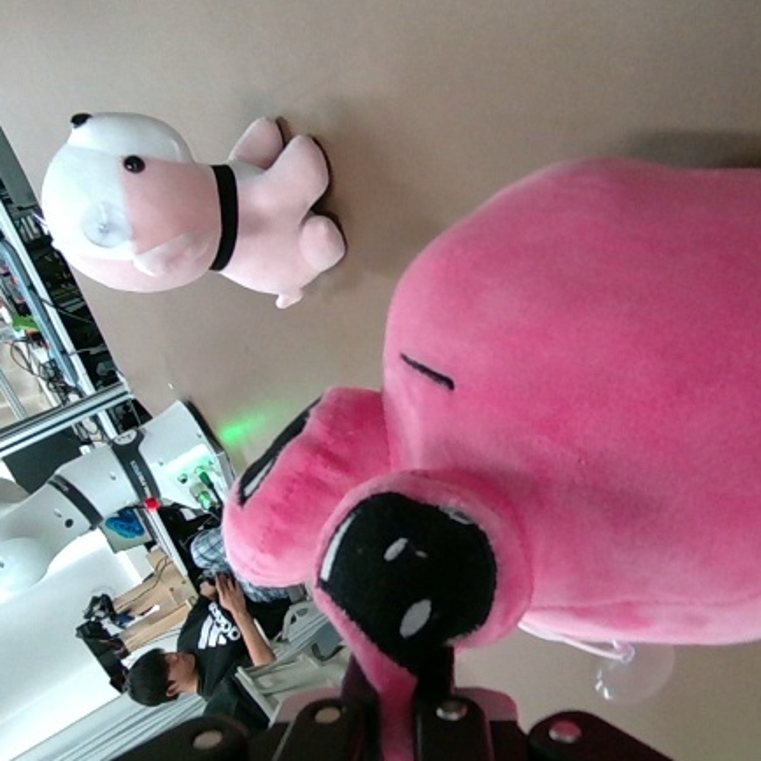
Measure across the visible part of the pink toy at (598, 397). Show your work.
Physical span ~ 13.6 cm
Opposite edges: (516, 184), (694, 644)
Apparent span = sqrt((694 - 516)**2 + (644 - 184)**2) = 493 px
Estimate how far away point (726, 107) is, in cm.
24.1
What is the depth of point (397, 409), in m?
0.18
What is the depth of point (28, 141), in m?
1.25
